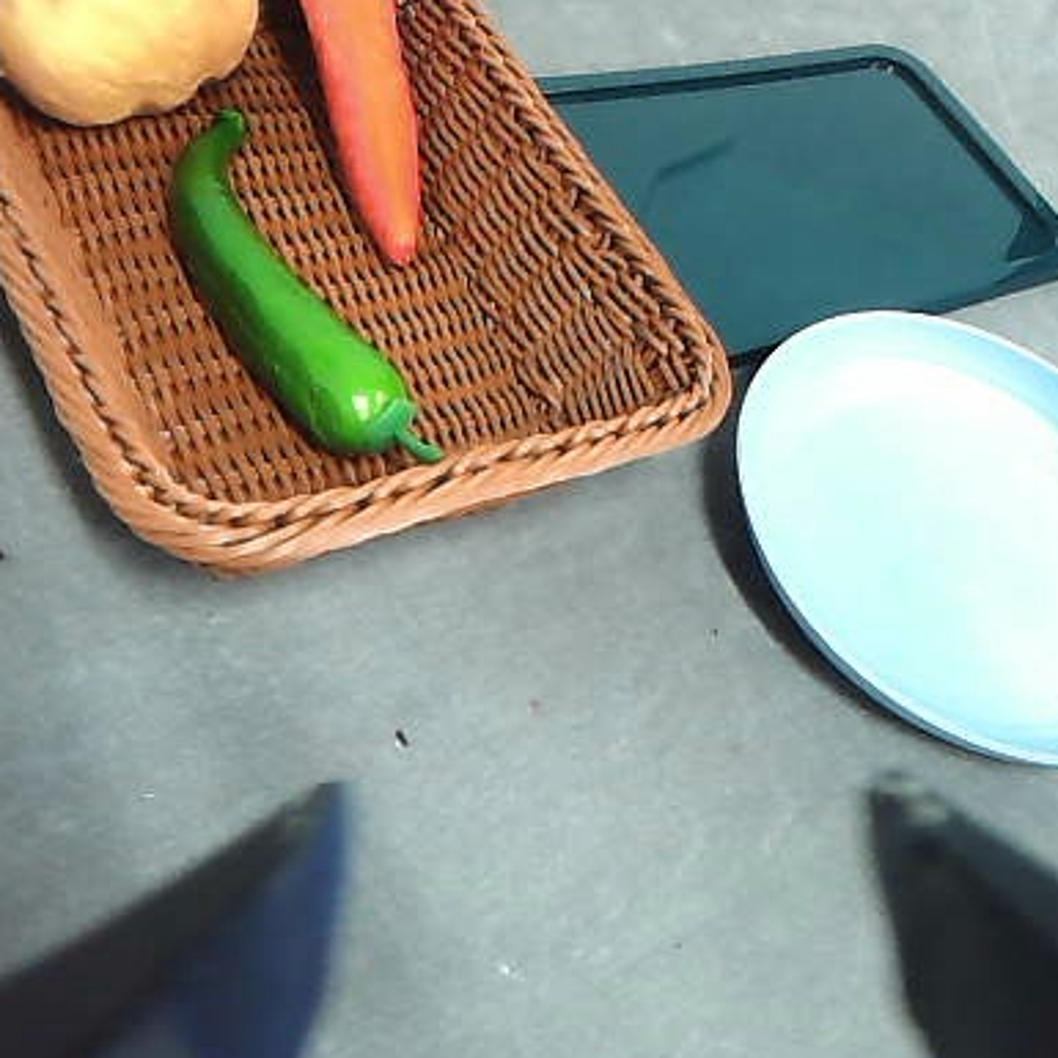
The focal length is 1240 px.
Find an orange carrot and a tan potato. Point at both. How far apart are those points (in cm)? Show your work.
Orange carrot: pixel (361, 67), depth: about 44.0 cm
Tan potato: pixel (122, 12), depth: about 39.7 cm
Gap in the image plane: about 6.7 cm
Depth gap = 44.0 - 39.7 = 4.3 cm
Distance = sqrt(gap in the image plane^2 + depth gap^2) = sqrt(6.7^2 + 4.3^2) = 8.0 cm
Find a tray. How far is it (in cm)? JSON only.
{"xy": [801, 179], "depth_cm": 57.0}
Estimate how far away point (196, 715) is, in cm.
34.3
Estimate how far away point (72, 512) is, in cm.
36.4
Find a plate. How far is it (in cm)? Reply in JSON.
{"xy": [979, 529], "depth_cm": 48.7}
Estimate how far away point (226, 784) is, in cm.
33.6
